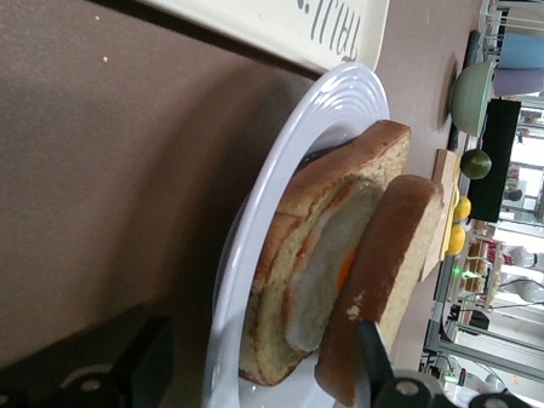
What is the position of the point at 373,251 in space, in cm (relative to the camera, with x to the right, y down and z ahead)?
(4.0, 1.8, 18.4)

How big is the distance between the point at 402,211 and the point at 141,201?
0.333 ft

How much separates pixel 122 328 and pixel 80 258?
3.5cm

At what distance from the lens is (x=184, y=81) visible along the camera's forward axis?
0.522ft

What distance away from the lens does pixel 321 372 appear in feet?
0.64

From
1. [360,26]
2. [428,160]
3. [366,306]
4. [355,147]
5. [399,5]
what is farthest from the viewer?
[428,160]

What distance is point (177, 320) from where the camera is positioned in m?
0.19

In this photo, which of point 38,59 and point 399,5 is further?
point 399,5

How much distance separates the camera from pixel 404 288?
0.673 feet

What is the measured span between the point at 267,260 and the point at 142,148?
69 millimetres

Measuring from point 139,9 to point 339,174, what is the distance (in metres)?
0.12

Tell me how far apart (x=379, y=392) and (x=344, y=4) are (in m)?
0.23

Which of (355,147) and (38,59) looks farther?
(355,147)

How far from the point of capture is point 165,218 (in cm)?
16.6

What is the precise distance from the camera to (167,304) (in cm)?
17.9

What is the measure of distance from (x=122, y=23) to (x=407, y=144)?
0.18 m

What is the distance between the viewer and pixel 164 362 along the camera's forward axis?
15.0 centimetres

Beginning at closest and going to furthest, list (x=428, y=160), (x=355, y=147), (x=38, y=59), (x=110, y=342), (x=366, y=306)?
1. (x=38, y=59)
2. (x=110, y=342)
3. (x=366, y=306)
4. (x=355, y=147)
5. (x=428, y=160)

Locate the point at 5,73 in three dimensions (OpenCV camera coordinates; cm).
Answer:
(-5.9, -2.9, 10.4)

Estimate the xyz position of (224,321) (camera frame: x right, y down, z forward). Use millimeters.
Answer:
(-15, 37, 150)

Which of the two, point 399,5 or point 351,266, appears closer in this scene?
point 351,266

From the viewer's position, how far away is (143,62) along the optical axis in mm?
141

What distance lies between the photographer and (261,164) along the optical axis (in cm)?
22.1
